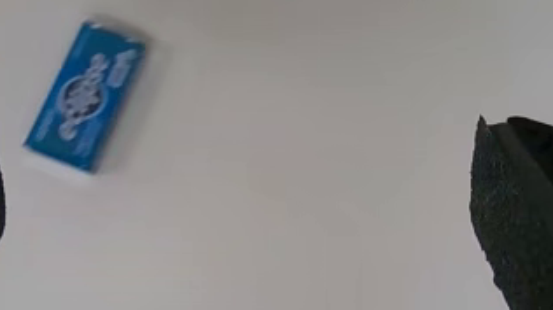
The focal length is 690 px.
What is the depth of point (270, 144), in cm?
40.1
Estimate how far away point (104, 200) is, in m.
0.380
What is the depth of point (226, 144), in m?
0.398
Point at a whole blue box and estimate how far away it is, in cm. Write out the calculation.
Pixel: (104, 60)
Endpoints: (59, 159), (115, 29)
Size in the image = sqrt((115 - 59)^2 + (159 - 29)^2) = 142 px
Real size: about 7.9 cm
Distance from the camera = focal length * real size / size in the image = 690 * 7.9 / 142 = 38.4 cm
